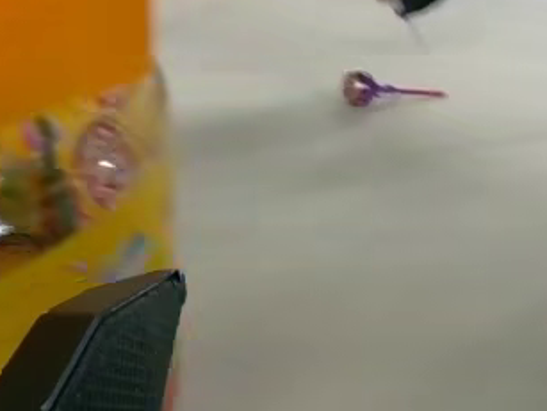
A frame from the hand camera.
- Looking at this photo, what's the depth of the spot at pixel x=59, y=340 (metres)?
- Approx. 0.076 metres.
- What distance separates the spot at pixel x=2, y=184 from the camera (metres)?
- Approx. 0.105 metres.
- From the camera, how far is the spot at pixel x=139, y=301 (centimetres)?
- Approx. 8.9 centimetres.
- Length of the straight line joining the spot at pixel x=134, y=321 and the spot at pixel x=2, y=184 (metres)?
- Approx. 0.033 metres.
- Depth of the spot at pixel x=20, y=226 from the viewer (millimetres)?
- Approx. 108 millimetres.
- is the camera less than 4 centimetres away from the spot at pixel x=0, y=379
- Nope.
